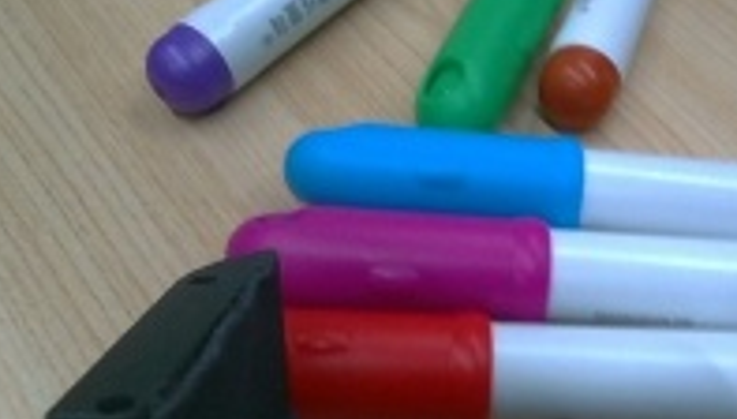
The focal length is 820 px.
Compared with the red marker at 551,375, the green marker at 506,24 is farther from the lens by 0.04 meters.
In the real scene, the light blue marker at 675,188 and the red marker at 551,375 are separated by 0.04 meters, point to point.
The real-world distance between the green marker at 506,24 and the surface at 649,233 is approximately 0.05 meters.
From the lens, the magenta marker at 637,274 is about 0.12 meters away.
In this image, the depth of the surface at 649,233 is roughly 0.13 meters.
